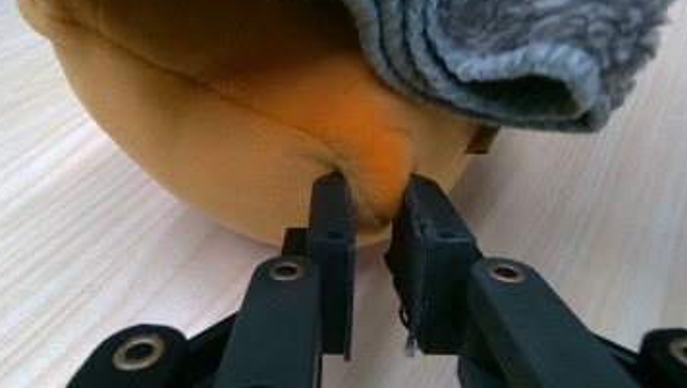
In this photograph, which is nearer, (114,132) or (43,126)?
(114,132)

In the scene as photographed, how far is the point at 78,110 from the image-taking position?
0.226 metres

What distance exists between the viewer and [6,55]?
0.274 m

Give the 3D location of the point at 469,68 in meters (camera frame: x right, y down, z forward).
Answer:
(0.026, -0.026, 0.086)

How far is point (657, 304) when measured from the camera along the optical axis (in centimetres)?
13.8

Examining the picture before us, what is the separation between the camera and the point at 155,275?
15.5cm

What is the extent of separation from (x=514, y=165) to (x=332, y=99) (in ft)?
0.396

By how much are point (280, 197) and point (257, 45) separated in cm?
3.8

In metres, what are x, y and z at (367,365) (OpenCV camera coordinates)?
(0.007, 0.053, 0.130)

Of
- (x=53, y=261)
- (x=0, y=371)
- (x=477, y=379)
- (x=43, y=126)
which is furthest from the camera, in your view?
(x=43, y=126)

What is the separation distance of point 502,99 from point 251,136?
0.058 meters

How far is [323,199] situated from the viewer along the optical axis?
3.30 inches

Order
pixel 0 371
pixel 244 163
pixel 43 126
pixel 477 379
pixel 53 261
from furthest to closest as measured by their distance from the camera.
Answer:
pixel 43 126
pixel 53 261
pixel 0 371
pixel 244 163
pixel 477 379

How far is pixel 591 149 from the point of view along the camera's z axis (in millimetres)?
186

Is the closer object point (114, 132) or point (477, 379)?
point (477, 379)

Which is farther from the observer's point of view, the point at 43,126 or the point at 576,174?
the point at 43,126

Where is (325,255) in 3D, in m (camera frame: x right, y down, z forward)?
(-0.003, 0.010, 0.070)

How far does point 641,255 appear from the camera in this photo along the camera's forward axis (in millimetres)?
150

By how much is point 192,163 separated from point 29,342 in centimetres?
9.7

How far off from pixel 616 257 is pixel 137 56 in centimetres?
16.5

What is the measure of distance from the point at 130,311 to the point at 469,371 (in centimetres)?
12.1

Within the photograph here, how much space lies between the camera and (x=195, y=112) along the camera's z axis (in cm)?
10.6

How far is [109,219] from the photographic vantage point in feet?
0.570
